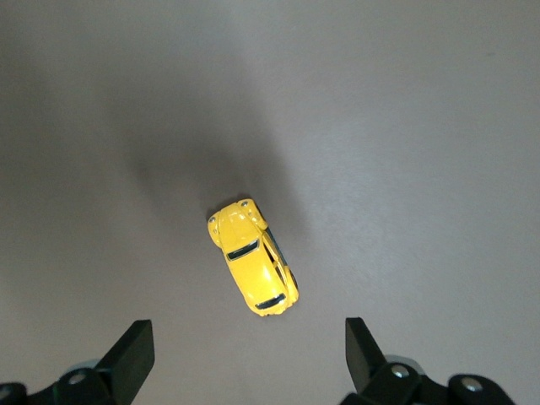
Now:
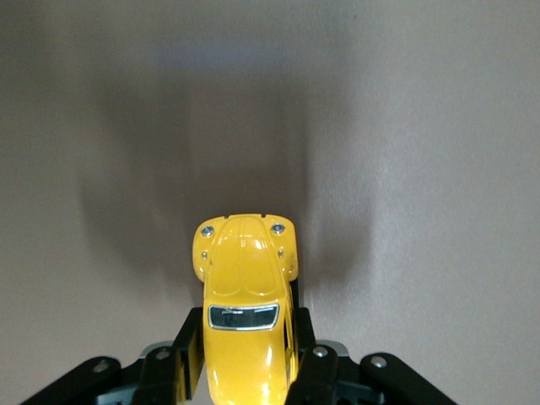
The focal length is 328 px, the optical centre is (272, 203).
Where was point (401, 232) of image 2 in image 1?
[320, 214]
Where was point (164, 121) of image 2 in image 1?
[186, 205]
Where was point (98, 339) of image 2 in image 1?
[190, 333]
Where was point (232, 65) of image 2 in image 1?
[208, 167]
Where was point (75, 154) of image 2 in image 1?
[148, 238]
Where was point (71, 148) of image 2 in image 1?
[145, 236]
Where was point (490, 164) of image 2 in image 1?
[347, 166]
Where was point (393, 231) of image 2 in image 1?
[316, 215]
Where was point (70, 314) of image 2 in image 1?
[170, 324]
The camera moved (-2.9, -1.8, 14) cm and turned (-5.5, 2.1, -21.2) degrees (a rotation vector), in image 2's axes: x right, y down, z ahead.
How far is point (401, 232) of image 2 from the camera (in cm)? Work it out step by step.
Same point in image 1: (320, 214)
Lens distortion: small
Corrected for the turn = (320, 214) rotated by (5.5, -2.1, 21.2) degrees = (307, 198)
Shift in x = 307 - 401 = -94 px
Pixels from centre = 307 - 272 = 35 px
Depth = (focal length * move right - pixels from centre * move ahead) / shift = (328 * (-2.9) - 35 * 14) / (-94) = (-951.2 - 490) / (-94) = -1441.2 / (-94) = 15.3 cm
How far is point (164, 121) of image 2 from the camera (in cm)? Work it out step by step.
Same point in image 1: (186, 205)
Lens distortion: small
Corrected for the turn = (186, 205) rotated by (5.5, -2.1, 21.2) degrees = (184, 140)
Shift in x = 184 - 164 = 20 px
Pixels from centre = 184 - 272 = -88 px
Depth = (focal length * move right - pixels from centre * move ahead) / shift = (328 * (-2.9) - (-88) * 14) / 20 = (-951.2 - (-1232)) / 20 = 280.8 / 20 = 14.0 cm
